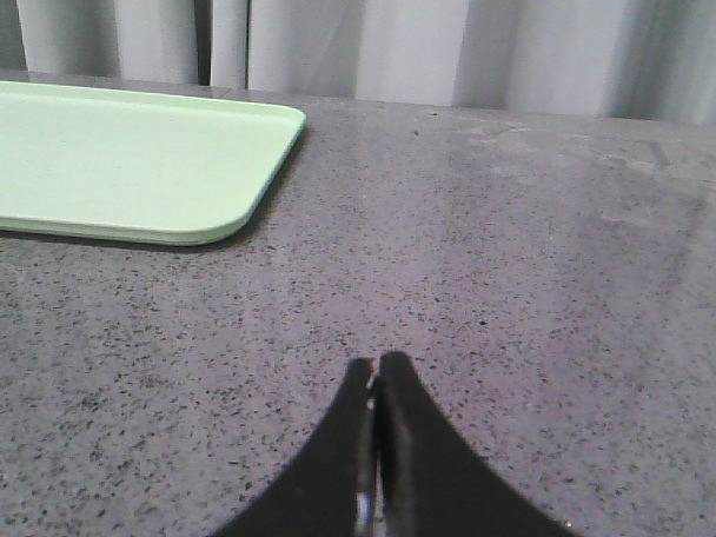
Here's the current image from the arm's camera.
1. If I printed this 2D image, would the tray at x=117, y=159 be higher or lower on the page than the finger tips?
higher
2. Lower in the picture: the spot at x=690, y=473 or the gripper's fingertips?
the spot at x=690, y=473
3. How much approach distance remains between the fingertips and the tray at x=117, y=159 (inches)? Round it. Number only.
12
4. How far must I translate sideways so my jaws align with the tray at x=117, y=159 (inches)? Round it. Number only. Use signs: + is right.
-7
